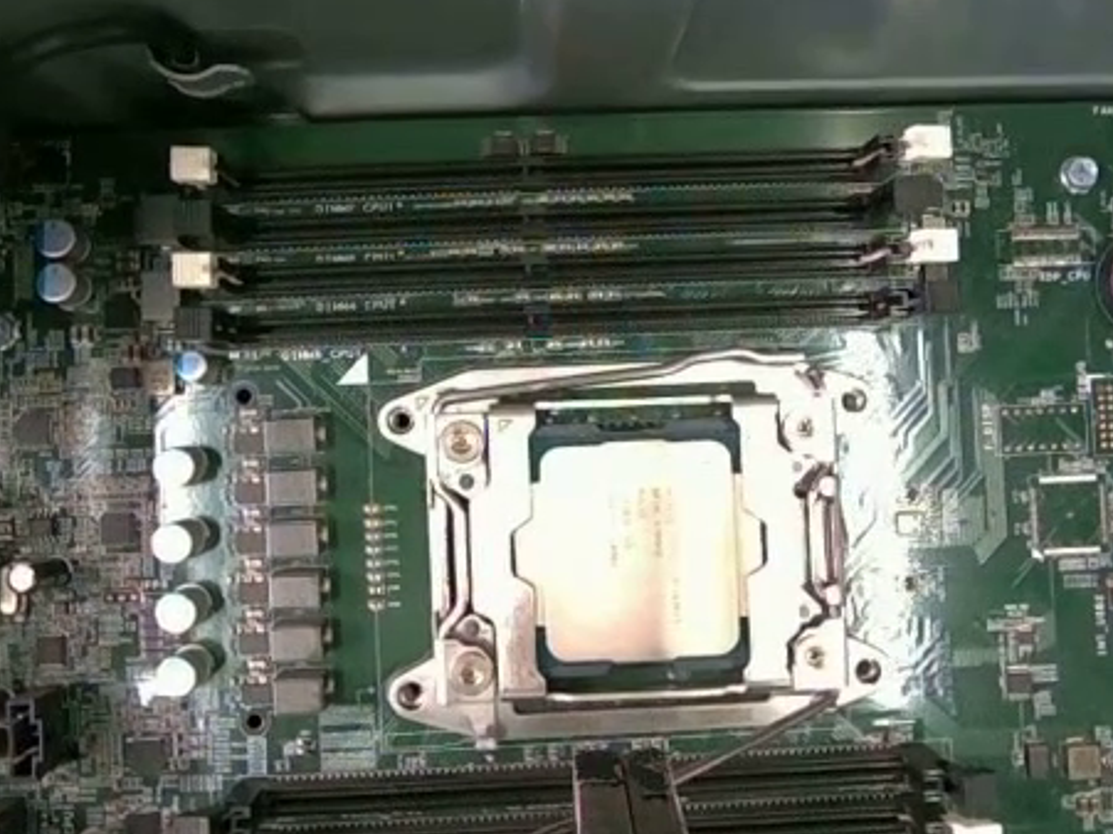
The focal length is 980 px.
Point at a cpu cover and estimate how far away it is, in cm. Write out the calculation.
Location: (479, 578)
Edges: (431, 555), (843, 536)
Apparent span = √((843 - 431)² + (555 - 536)²) = 412 px
Real span ≈ 8.3 cm
Distance from the camera = focal length · real span / apparent span = 980 · 8.3 / 412 = 19.7 cm
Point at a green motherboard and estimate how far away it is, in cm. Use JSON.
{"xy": [1096, 526], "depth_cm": 20.5}
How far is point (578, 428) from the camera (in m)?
0.20
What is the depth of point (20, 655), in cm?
19.7
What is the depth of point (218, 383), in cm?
20.0
